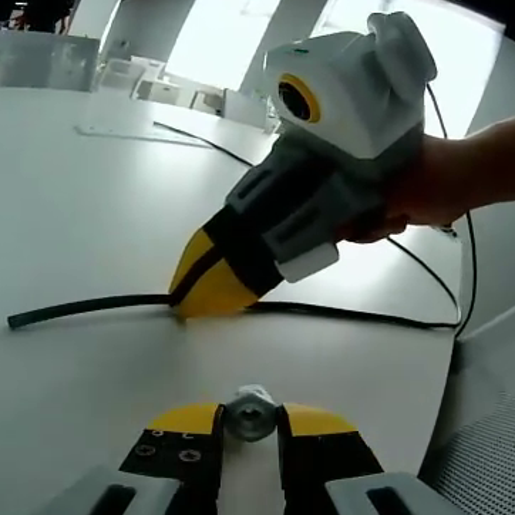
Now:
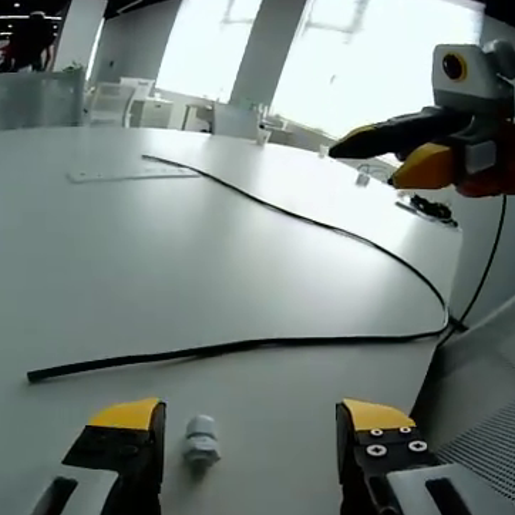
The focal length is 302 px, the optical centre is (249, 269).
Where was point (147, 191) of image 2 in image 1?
[156, 152]
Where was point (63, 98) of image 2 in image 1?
[73, 69]
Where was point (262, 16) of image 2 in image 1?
[281, 11]
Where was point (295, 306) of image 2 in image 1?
[314, 276]
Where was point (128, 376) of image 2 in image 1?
[127, 325]
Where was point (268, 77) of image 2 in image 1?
hidden
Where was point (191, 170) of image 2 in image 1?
[202, 141]
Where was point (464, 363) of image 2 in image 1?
[480, 355]
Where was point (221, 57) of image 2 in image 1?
[235, 47]
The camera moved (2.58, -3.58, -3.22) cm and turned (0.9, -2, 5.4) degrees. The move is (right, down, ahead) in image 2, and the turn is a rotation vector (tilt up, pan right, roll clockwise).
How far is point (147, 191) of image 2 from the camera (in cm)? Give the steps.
Same point in image 1: (156, 152)
Lens distortion: too large to triangulate
Estimated depth ≈ 49.7 cm
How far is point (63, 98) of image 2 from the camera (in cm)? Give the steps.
Same point in image 1: (73, 69)
Lens distortion: too large to triangulate
Estimated depth ≈ 81.3 cm
